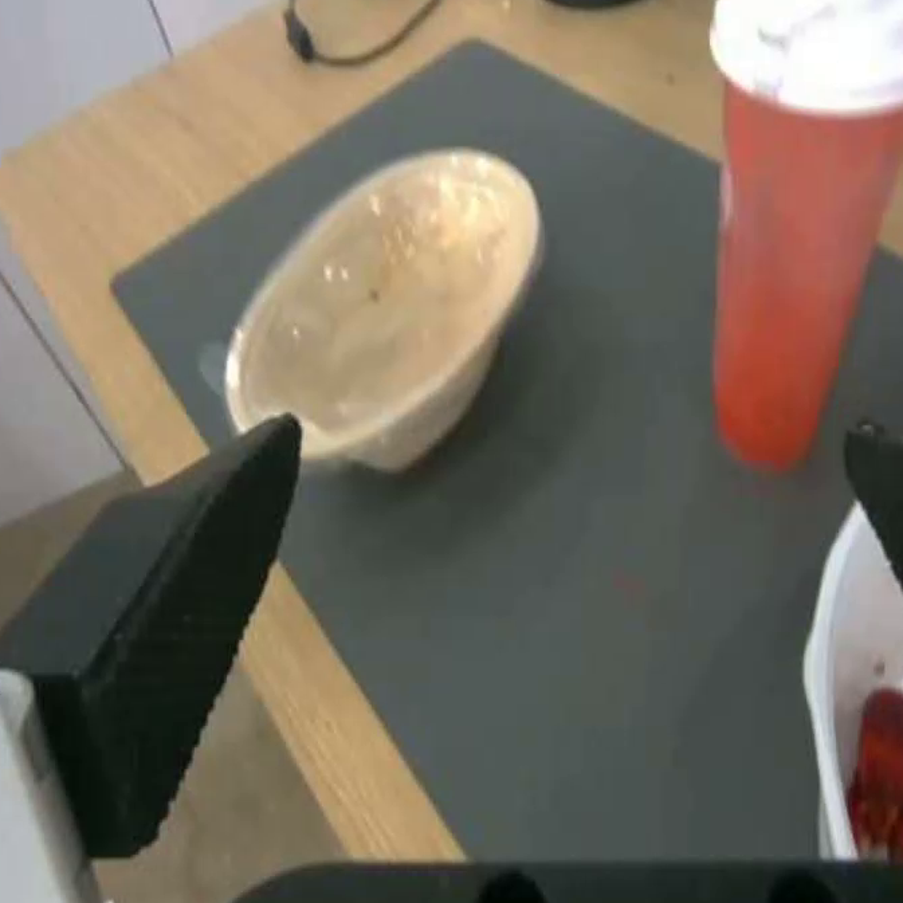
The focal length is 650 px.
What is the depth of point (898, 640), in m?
0.30
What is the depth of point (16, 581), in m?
1.37
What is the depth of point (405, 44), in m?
0.69
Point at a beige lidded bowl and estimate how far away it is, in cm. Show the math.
Pixel: (389, 305)
Edge pixels: (309, 459), (460, 147)
Span in the image = √((460 - 309)² + (459 - 147)²) = 347 px
Physical span ≈ 20.5 cm
Depth = focal length · physical span / span in the image = 650 · 20.5 / 347 = 38.4 cm
